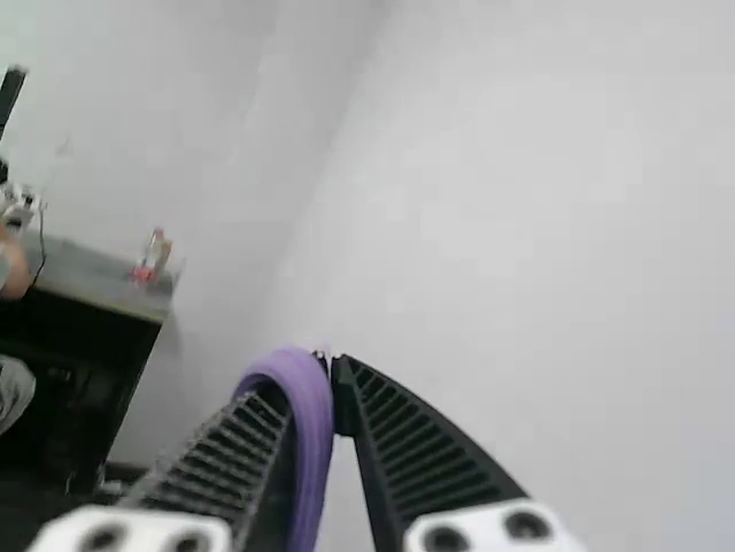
Q1. Say whether the spot at [544, 408] sits closer to the lens than the pouch seen at [306, 415] does. Write 1 for yes and 0 for no.
A1. 0

Q2. Distance of the spot at [551, 403] from camera < 1 metre? Write 1 for yes and 0 for no.
A2. 1

Q3. Between the spot at [170, 138] and the spot at [221, 291], which is nearer the lens?
A3. The spot at [221, 291]

Q4. Please tell me the depth of the spot at [241, 64] as seen from the camera.
A4. Approx. 2.07 metres

